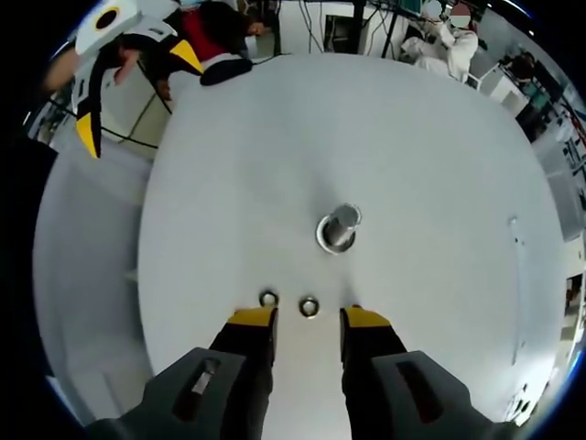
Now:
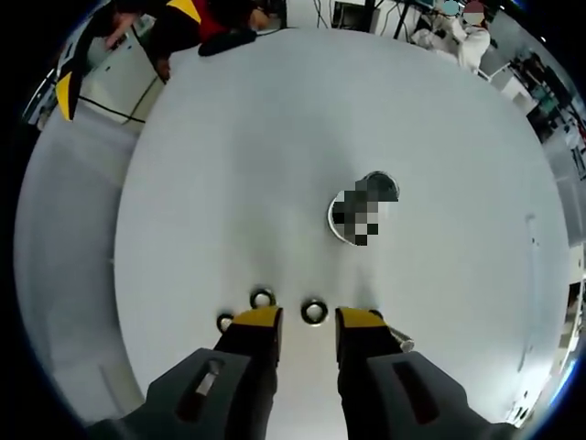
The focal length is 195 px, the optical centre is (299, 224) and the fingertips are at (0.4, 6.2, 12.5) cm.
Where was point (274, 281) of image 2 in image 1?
[277, 284]
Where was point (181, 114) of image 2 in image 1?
[191, 144]
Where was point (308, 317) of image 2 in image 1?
[304, 311]
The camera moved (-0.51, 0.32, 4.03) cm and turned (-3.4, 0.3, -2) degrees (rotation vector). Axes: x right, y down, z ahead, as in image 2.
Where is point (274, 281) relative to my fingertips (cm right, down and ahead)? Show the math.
Same point in image 1: (277, 284)
Lens distortion: small
Corrected for the turn = (277, 284) rotated by (3.4, -0.3, 2) degrees = (274, 271)
Shift in y = 271 − 281 = -10 px
Pixels from centre = 271 − 224 = 47 px
Depth = (focal length × move down − pixels from centre × move ahead) ÷ shift = (195 × 0.32 − 47 × 4.03) ÷ (-10) = (62.4 − 189.41) ÷ (-10) = -127.01 ÷ (-10) = 12.7 cm
Right of the camera ≈ -1.7 cm
Down from the camera ≈ 3.9 cm
Offset = (right, down, depth) − fingertips = (-1.7, 3.9, 12.7) − (0.4, 6.2, 12.5) = (-2.1, -2.3, 0.2) cm
Between the fingers? no
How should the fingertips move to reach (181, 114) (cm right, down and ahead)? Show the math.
Same point in image 1: (191, 144)
Lens distortion: too large to triangulate
Depth ≈ 17.8 cm
Right of the camera ≈ -14.5 cm
Down from the camera ≈ -13.5 cm
Offset = (right, down, depth) − fingertips = (-14.5, -13.5, 17.8) − (0.4, 6.2, 12.5) = (-14.9, -19.7, 5.3) cm
Between the fingers? no
